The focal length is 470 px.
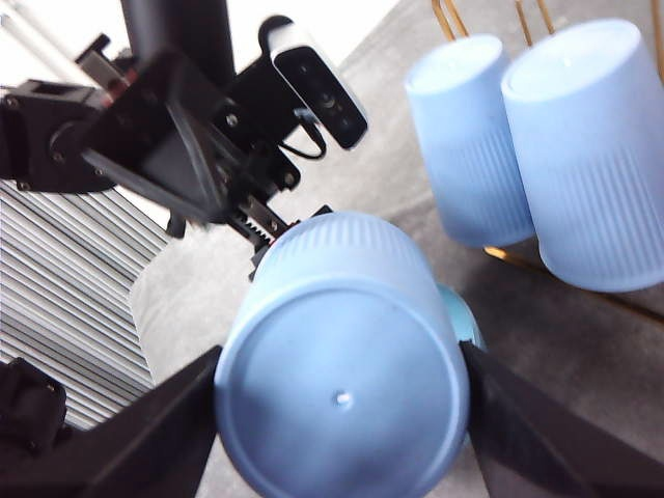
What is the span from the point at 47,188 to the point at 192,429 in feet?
0.70

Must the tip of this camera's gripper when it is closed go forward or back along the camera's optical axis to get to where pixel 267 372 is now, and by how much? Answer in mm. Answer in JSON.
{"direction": "back", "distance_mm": 22}

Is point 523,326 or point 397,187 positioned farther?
point 397,187

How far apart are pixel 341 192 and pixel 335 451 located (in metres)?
0.46

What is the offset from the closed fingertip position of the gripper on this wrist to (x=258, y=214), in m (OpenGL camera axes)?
(-0.044, 0.047, -0.126)

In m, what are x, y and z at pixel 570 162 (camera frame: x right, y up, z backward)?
(0.099, 0.037, -0.203)

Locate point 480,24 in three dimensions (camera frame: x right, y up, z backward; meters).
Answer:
(0.181, 0.288, -0.606)

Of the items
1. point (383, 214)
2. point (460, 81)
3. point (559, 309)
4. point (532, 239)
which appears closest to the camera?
point (460, 81)

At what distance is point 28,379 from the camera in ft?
1.39

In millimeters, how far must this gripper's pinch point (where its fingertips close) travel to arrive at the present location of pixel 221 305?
462

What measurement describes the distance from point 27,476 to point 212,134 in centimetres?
17.7

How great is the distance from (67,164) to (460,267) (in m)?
0.27

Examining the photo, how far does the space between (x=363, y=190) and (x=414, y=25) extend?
1.232ft

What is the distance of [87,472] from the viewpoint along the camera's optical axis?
2.75 inches

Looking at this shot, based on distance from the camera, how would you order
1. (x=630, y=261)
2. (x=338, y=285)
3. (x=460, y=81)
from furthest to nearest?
(x=460, y=81) → (x=630, y=261) → (x=338, y=285)

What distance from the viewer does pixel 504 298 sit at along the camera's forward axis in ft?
1.05

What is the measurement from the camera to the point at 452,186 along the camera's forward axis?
0.28 m

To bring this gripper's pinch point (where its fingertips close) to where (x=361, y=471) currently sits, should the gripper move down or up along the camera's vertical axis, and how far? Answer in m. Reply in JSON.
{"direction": "down", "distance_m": 0.020}

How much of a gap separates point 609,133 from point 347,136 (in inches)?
4.61

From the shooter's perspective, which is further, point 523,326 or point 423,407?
point 523,326

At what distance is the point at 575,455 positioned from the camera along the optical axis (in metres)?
0.07

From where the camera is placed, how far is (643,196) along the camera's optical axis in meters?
0.20

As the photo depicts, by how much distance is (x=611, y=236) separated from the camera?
21.7 cm

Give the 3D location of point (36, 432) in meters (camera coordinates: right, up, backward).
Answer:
(-0.262, -0.160, -0.404)

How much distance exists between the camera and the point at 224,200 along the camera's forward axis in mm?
195

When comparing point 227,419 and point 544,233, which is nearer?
point 227,419

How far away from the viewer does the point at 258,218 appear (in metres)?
0.25
